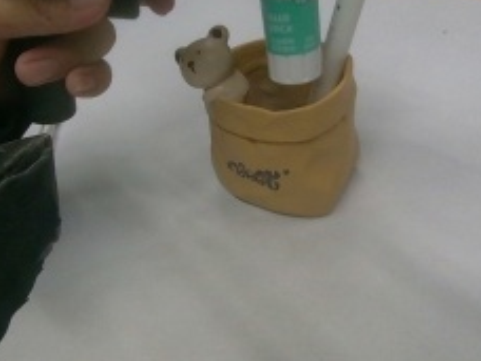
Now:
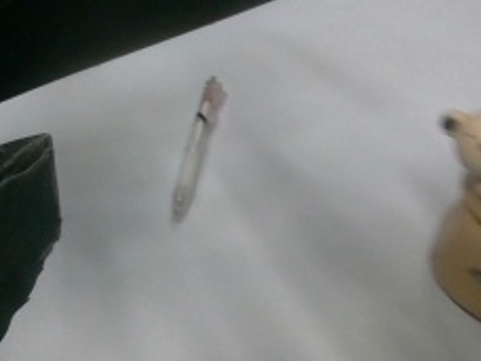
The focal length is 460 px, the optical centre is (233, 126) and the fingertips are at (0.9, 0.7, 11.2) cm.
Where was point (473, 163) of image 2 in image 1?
[189, 78]
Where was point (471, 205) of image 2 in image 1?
[208, 112]
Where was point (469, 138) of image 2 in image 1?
[184, 61]
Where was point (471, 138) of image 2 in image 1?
[184, 61]
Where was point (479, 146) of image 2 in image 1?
[187, 64]
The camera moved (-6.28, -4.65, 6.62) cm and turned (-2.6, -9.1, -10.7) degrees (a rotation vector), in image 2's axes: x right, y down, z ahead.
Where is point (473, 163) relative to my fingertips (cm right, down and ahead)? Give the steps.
Match in image 1: (189, 78)
Lens distortion: small
Without the rotation = (189, 78) rotated by (2.6, 9.1, 10.7) degrees = (273, 56)
Disparity in x = 273 - 473 = -200 px
Pixels from centre = 273 - 233 = 40 px
Depth = (focal length * move right - pixels from centre * move ahead) / disparity = (460 * (-6.28) - 40 * 6.62) / (-200) = (-2888.8 - 264.8) / (-200) = -3153.6 / (-200) = 15.8 cm
Right of the camera = (x - centre x) * depth / focal length = (473 - 233) * 15.8 / 460 = 8.2 cm
Down from the camera = (y - centre y) * depth / focal length = (163 - 126) * 15.8 / 460 = 1.3 cm
Offset = (right, down, depth) - fingertips = (8.2, 1.3, 15.8) - (0.9, 0.7, 11.2) = (7.3, 0.6, 4.6) cm
Between the fingers? no
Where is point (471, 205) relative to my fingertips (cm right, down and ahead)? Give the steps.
Match in image 1: (208, 112)
Lens distortion: small
Without the rotation = (208, 112) rotated by (2.6, 9.1, 10.7) degrees = (286, 93)
Disparity in x = 286 - 471 = -185 px
Pixels from centre = 286 - 233 = 53 px
Depth = (focal length * move right - pixels from centre * move ahead) / disparity = (460 * (-6.28) - 53 * 6.62) / (-185) = (-2888.8 - 350.86) / (-185) = -3239.66 / (-185) = 17.5 cm
Right of the camera = (x - centre x) * depth / focal length = (471 - 233) * 17.5 / 460 = 9.1 cm
Down from the camera = (y - centre y) * depth / focal length = (205 - 126) * 17.5 / 460 = 3.0 cm
Offset = (right, down, depth) - fingertips = (9.1, 3.0, 17.5) - (0.9, 0.7, 11.2) = (8.2, 2.3, 6.3) cm
Between the fingers? no
